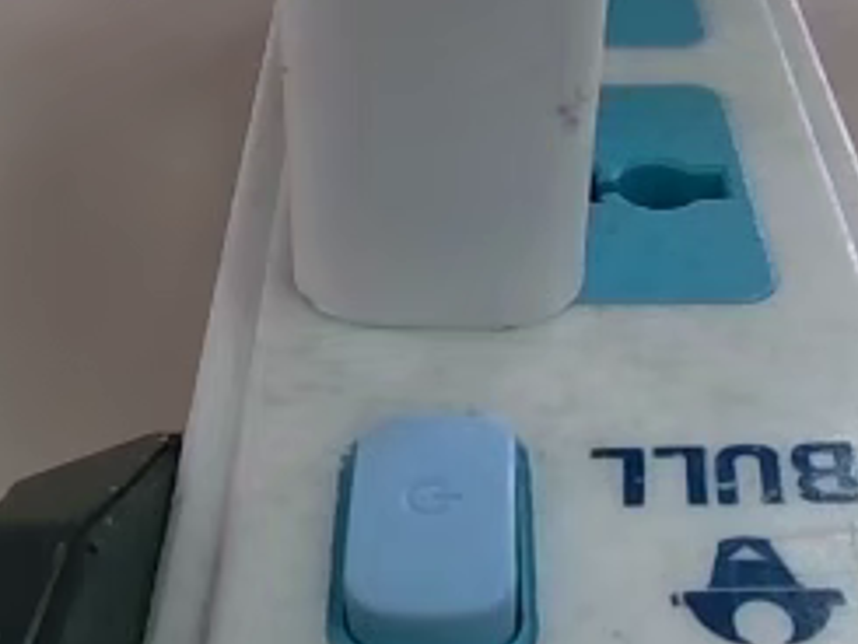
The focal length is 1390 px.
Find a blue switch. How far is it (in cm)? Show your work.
Pixel: (429, 568)
Opposite edges: (341, 540), (527, 540)
Size in pixels = 527 - 341 = 186 px
Physical size ≈ 1.2 cm
Depth = focal length · physical size / size in pixels = 1390 · 1.2 / 186 = 9.0 cm
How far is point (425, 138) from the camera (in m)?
0.095
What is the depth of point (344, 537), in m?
0.088
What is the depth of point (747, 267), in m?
0.113
